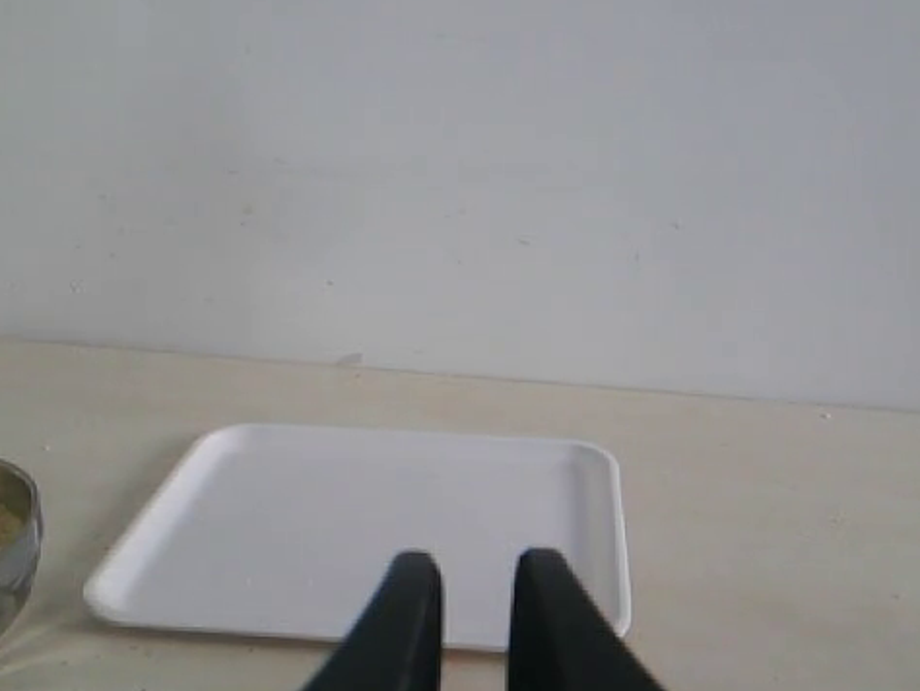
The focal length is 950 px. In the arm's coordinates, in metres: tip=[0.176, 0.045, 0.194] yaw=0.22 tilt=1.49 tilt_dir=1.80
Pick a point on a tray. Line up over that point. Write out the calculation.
Tray: at (356, 523)
Going straight down, the gripper lands: below the picture
Offset right in the picture ≈ -0.072 m
Offset up in the picture ≈ 0.349 m
Picture right, in the arm's axes = (cos(yaw), sin(yaw)) = (cos(0.22), sin(0.22)) = (0.976, 0.218)
Picture up, in the arm's axes = (-sin(yaw), cos(yaw)) = (-0.218, 0.976)
Move = offset right × picture right + offset up × picture up = -0.072 × (0.976, 0.218) + 0.349 × (-0.218, 0.976) = (-0.146, 0.325) m
New position = tip + move = (0.176, 0.045) + (-0.146, 0.325) = (0.030, 0.370) m
Distance to move = √((-0.146)² + 0.325²) = 0.356 m
Already lined up (within 0.02 m)? 0.356 ≥ 0.02, so no
